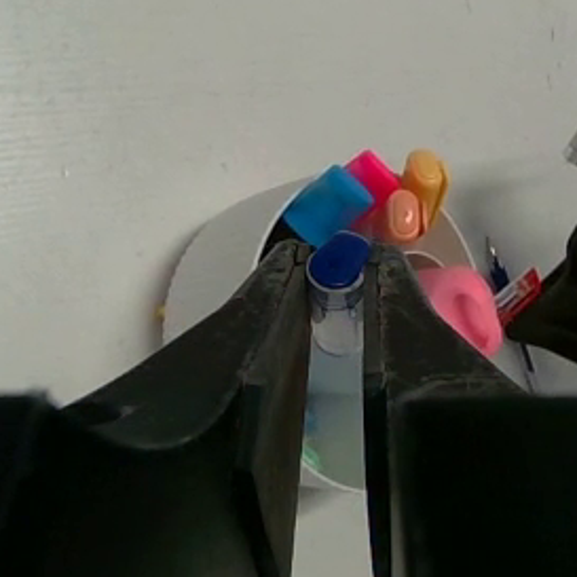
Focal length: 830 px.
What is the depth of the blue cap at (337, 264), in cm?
12.6
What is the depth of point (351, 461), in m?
0.38
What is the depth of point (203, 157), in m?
0.45
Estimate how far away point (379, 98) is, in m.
0.55
